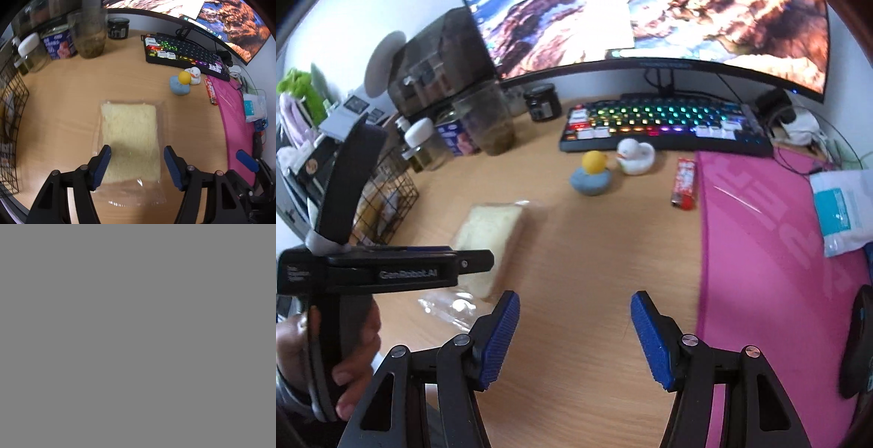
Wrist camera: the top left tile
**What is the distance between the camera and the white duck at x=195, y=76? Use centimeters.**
Roughly 18.9 centimeters

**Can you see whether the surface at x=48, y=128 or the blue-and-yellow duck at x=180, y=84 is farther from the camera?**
The blue-and-yellow duck at x=180, y=84

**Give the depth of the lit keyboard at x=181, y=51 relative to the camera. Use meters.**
Roughly 0.223 meters

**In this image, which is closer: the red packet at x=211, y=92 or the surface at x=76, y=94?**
The surface at x=76, y=94

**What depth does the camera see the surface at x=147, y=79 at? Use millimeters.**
Roughly 200 millimeters

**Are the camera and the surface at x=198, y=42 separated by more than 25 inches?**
No

